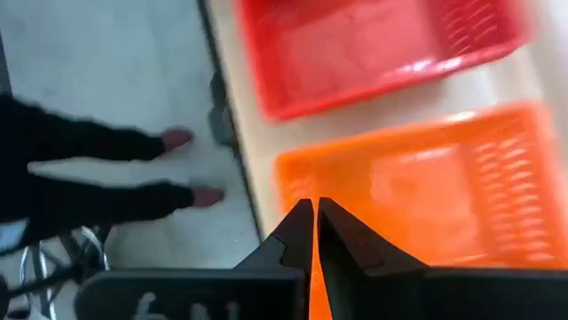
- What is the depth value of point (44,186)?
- 65.9 centimeters
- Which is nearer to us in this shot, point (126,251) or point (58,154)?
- point (58,154)
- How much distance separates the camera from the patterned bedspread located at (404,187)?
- patterned bedspread not found
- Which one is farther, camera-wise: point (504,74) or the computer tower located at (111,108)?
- not in this picture
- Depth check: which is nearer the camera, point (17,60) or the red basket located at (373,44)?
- the red basket located at (373,44)
